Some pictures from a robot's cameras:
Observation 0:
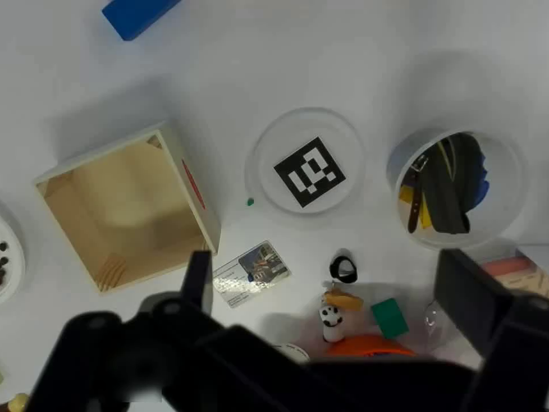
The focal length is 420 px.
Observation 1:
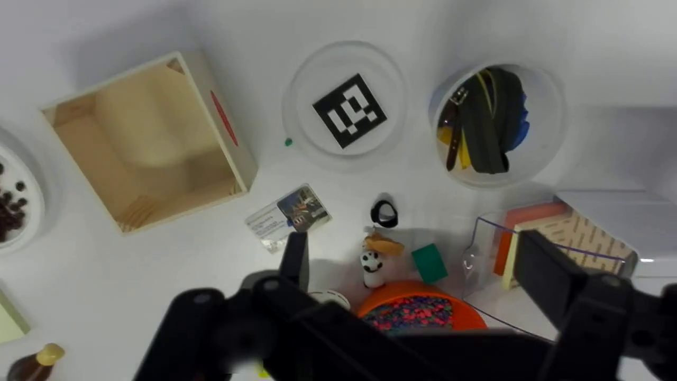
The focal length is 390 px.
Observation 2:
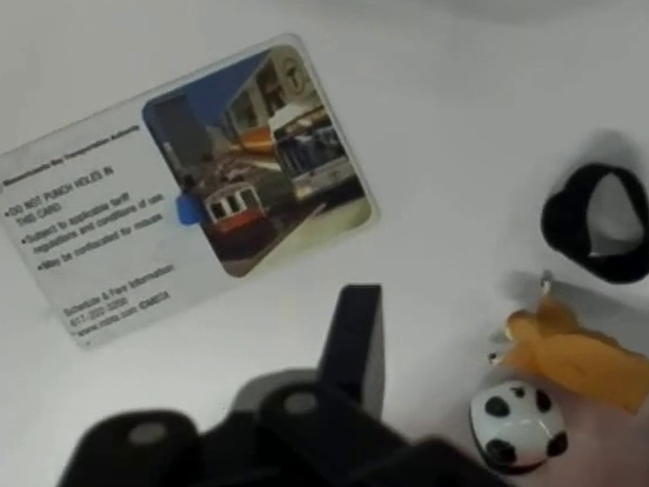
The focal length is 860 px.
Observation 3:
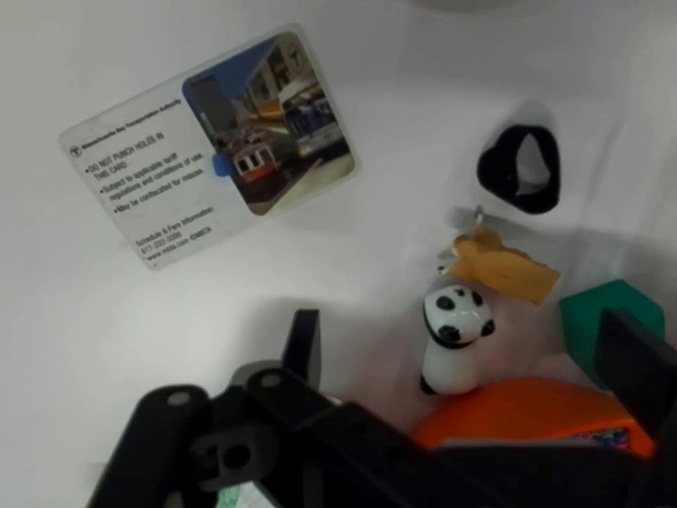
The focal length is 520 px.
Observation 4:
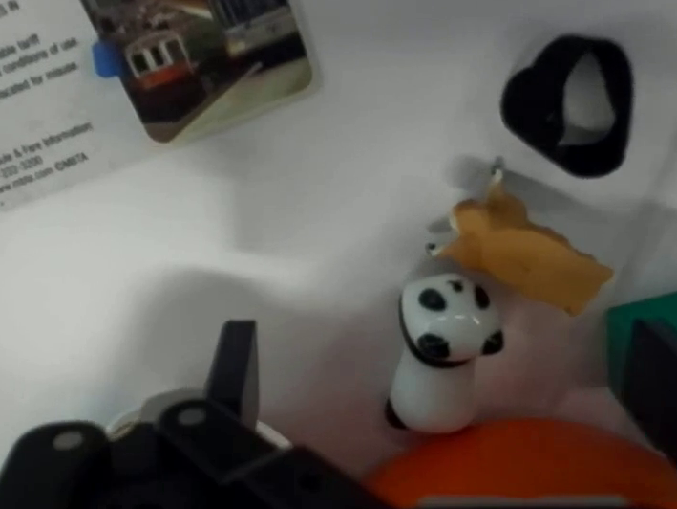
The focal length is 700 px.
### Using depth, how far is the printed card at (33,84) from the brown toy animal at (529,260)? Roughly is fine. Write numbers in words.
one hundred twenty-two millimetres

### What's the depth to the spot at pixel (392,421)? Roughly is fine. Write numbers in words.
two hundred five millimetres

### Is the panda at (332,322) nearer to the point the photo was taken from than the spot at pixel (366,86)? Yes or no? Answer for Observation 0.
no

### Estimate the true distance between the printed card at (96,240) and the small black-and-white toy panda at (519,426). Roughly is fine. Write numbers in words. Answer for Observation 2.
one hundred eighteen millimetres

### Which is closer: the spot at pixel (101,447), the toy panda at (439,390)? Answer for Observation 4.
the spot at pixel (101,447)

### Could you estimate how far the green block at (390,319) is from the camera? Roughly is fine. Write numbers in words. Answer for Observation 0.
four hundred eighty-one millimetres

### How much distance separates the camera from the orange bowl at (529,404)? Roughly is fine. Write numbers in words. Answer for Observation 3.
two hundred millimetres

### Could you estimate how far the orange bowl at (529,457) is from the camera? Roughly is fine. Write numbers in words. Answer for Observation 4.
one hundred ninety-three millimetres

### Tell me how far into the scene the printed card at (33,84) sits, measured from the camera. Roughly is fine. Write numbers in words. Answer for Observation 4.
one hundred fifty-five millimetres

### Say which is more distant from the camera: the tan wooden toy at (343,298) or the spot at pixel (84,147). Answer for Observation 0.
the tan wooden toy at (343,298)

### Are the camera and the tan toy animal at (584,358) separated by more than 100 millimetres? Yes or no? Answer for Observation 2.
yes

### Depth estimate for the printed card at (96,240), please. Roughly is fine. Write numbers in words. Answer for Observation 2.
two hundred twenty-nine millimetres

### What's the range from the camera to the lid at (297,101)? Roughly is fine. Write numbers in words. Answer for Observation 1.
three hundred eighty-three millimetres

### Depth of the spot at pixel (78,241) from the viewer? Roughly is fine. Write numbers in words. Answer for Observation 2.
two hundred twenty-nine millimetres

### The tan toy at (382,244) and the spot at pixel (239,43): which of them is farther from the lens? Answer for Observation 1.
the tan toy at (382,244)

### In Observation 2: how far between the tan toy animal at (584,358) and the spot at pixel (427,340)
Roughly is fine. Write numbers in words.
forty-three millimetres

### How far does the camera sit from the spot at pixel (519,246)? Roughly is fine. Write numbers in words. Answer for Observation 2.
two hundred twenty-eight millimetres

